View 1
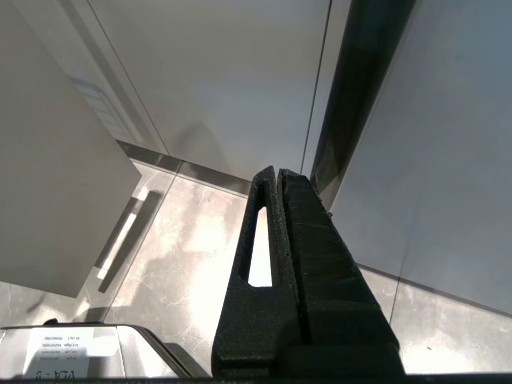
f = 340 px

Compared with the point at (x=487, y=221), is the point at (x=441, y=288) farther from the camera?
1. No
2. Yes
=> 2
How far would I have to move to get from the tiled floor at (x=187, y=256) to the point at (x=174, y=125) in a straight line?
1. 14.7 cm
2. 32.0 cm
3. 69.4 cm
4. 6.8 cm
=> 2
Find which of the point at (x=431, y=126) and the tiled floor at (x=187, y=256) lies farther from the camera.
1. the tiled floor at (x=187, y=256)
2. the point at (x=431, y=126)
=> 1
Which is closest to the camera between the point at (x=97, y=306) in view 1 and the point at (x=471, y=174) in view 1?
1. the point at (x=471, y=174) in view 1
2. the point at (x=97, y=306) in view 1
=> 1
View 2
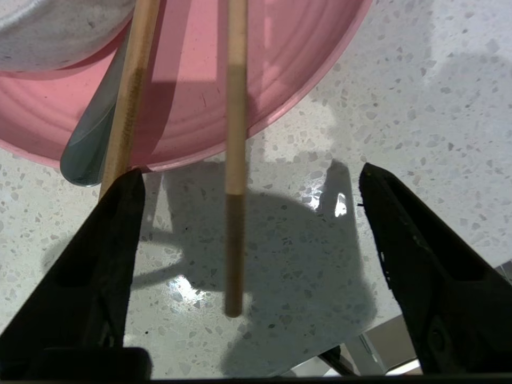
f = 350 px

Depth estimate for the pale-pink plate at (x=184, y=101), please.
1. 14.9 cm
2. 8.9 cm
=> 1
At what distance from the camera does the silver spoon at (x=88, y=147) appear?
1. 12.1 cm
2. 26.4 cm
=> 1
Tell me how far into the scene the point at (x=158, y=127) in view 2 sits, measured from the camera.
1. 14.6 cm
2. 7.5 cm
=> 1
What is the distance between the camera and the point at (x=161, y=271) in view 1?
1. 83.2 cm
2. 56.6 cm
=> 1
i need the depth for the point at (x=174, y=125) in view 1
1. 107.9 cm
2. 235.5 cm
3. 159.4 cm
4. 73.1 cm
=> 4
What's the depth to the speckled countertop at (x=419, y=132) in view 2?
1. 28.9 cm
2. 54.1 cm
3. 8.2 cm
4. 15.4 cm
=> 4
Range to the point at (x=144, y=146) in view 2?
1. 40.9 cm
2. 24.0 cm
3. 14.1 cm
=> 3
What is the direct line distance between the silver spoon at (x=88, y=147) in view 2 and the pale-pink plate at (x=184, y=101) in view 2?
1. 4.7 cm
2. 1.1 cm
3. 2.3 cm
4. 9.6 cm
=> 1
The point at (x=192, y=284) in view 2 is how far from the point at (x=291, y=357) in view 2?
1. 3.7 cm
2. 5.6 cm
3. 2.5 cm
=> 2
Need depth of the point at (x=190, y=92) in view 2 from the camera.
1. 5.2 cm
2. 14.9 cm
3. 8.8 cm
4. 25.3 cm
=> 2
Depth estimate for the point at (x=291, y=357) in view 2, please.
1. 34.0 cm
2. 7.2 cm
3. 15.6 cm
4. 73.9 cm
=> 3
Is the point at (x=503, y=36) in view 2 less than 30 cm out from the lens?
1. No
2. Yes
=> 2
